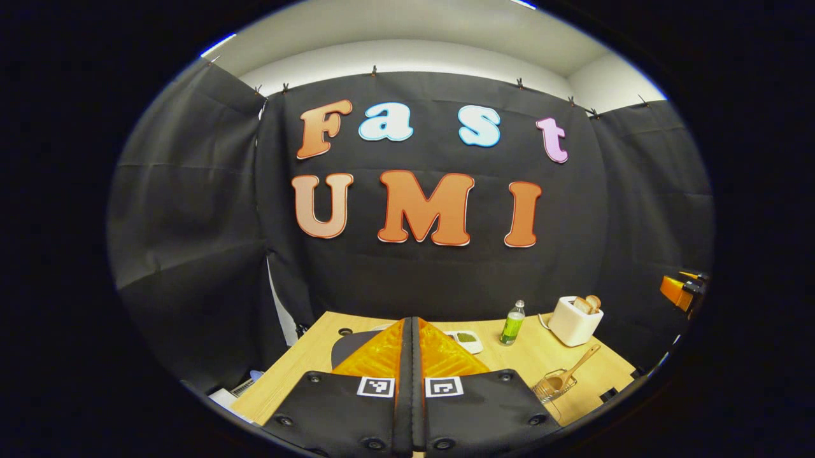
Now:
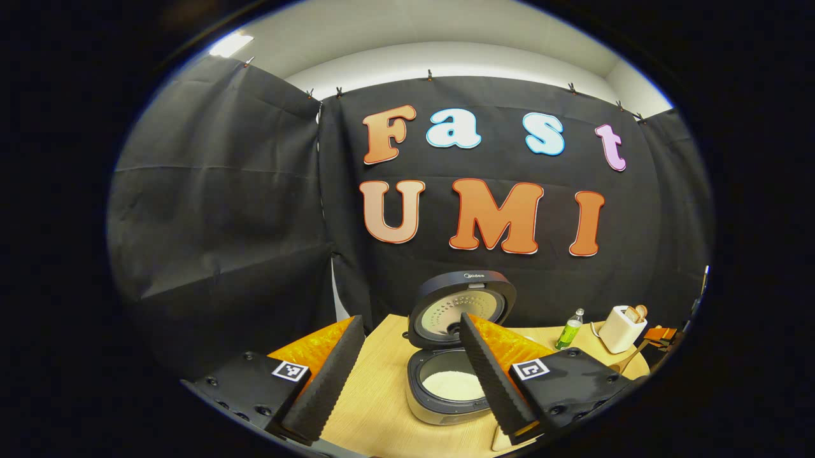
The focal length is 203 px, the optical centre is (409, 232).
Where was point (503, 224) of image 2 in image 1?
[432, 216]
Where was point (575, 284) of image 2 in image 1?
[513, 276]
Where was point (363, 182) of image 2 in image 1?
[295, 176]
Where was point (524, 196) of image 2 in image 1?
[454, 187]
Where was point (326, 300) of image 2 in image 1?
[266, 300]
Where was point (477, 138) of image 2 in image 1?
[409, 131]
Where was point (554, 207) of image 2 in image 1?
[487, 198]
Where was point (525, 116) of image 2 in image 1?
[461, 108]
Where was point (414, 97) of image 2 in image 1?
[353, 91]
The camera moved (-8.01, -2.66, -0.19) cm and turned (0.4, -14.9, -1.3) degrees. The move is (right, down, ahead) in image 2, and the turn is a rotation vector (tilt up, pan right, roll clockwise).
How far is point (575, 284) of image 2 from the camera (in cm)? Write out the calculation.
Same point in image 1: (513, 276)
Lens distortion: too large to triangulate
Depth ~ 65.1 cm
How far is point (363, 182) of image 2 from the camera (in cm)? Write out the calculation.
Same point in image 1: (295, 176)
Lens distortion: too large to triangulate
Depth ~ 94.5 cm
